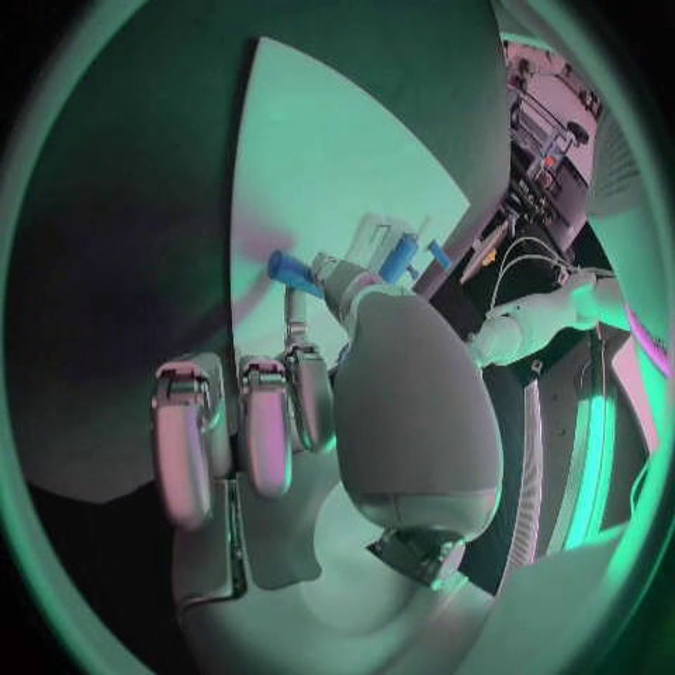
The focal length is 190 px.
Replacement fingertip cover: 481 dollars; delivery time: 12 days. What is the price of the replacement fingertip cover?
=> 481 dollars.
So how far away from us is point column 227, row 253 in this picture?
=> ~10.1 cm.
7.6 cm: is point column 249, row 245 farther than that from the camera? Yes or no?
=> Yes.
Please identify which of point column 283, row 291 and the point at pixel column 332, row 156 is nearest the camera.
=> The point at pixel column 332, row 156.
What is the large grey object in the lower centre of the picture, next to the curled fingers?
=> The thumb of a robot hand.
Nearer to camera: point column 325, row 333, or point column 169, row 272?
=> Point column 169, row 272.
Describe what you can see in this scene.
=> A grey robot hand is in the foreground, with a blue cylinder at its fingertips above a pale, green-tinted surface. More blue pieces lie beyond the thumb, next to a pale object. Another robot arm and some cluttered equipment are visible on the right, all through a round fisheye view.
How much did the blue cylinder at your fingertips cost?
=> I can't tell that from the photo.
